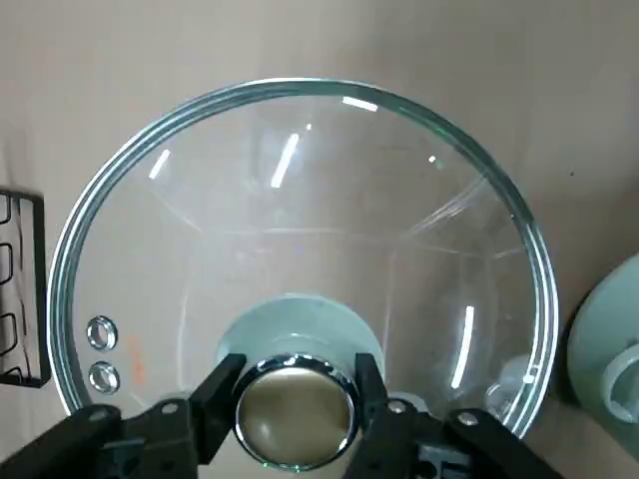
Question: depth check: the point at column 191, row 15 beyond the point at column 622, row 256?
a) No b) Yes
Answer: a

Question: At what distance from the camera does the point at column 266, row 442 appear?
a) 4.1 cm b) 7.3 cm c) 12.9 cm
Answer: c

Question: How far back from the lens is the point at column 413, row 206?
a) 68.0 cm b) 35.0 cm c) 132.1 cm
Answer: b

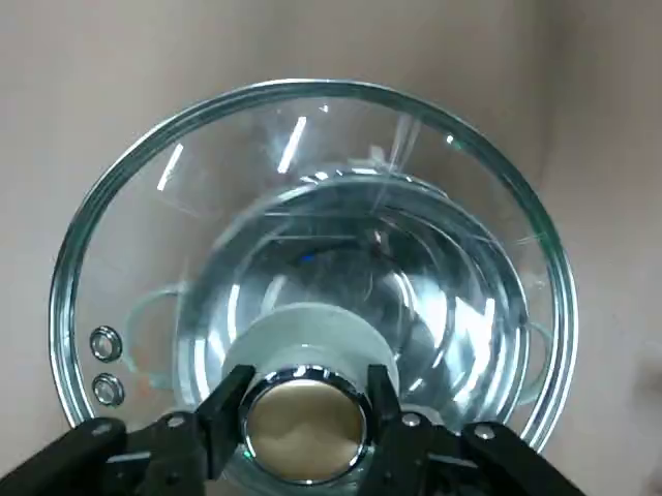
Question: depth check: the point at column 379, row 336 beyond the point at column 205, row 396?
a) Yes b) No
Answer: b

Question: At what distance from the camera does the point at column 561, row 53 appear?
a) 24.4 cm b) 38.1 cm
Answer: b

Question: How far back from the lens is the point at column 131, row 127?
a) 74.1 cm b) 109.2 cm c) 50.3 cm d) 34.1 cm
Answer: d

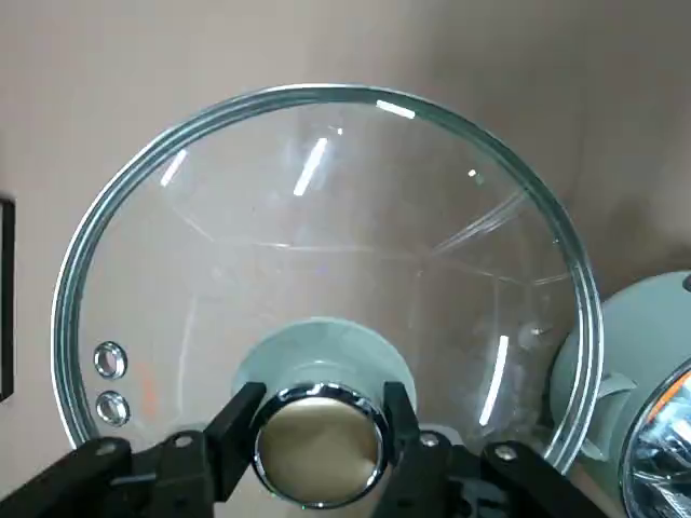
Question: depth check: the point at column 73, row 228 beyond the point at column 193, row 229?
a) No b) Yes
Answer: b

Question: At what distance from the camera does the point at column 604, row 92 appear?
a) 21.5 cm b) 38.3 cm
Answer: b

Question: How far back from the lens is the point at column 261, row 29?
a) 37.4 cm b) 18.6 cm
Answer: a

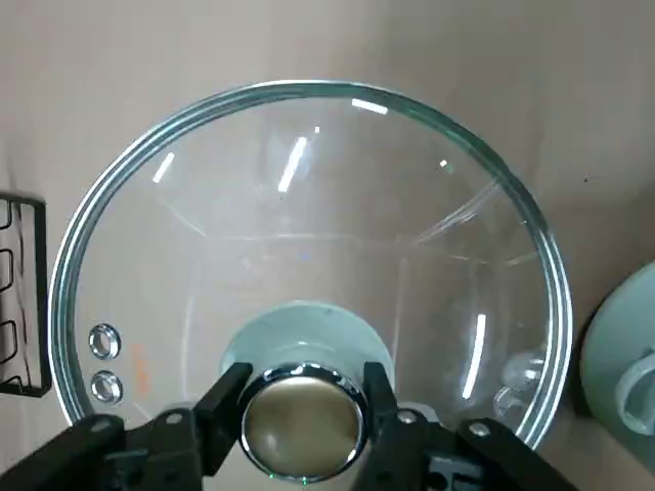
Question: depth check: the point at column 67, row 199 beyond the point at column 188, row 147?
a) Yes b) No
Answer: a

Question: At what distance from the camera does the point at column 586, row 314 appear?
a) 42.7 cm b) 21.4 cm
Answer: a

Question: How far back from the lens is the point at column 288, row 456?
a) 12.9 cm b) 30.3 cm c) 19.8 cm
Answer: a

